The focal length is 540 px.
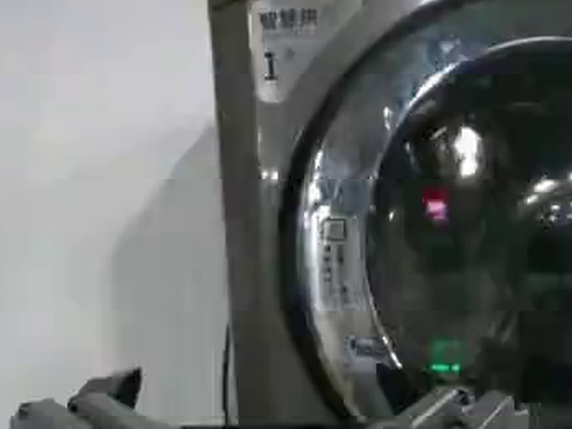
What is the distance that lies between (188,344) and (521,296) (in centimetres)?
77.3

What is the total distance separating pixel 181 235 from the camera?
1263 millimetres

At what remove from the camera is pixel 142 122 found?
1.32 m

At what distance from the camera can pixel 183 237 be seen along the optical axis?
4.143ft

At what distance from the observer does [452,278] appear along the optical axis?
25.33 inches

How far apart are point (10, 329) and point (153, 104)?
24.75 inches

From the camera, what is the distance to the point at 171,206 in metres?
1.28

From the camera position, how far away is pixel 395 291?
0.63m

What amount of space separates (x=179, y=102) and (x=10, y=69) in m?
0.43

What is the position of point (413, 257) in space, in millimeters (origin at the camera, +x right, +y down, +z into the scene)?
(144, 50, 636)

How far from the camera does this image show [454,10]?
668 millimetres

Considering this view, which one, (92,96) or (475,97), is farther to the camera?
(92,96)

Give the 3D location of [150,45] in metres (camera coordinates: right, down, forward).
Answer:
(-0.342, -0.422, 1.362)

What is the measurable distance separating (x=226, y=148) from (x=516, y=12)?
371mm

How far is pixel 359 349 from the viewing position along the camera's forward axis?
594 mm

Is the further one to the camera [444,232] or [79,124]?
[79,124]

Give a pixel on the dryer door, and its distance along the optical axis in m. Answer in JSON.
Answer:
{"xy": [533, 237], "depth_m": 0.646}
